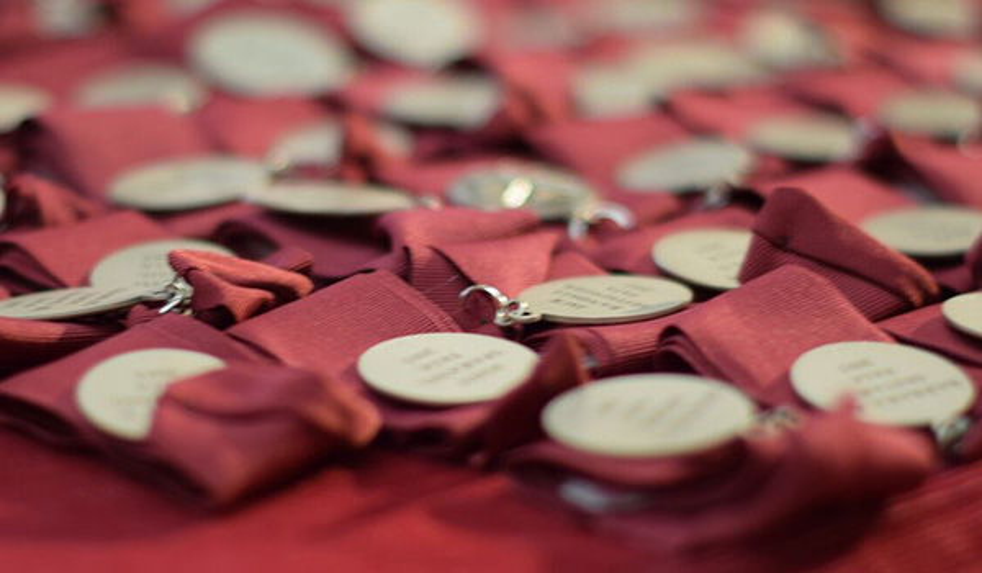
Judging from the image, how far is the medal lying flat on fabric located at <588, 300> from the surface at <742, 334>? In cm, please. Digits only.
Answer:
5
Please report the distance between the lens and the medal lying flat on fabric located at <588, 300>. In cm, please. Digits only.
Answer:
51
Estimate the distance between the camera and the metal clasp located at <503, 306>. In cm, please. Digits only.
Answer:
51
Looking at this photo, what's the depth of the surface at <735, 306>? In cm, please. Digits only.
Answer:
50
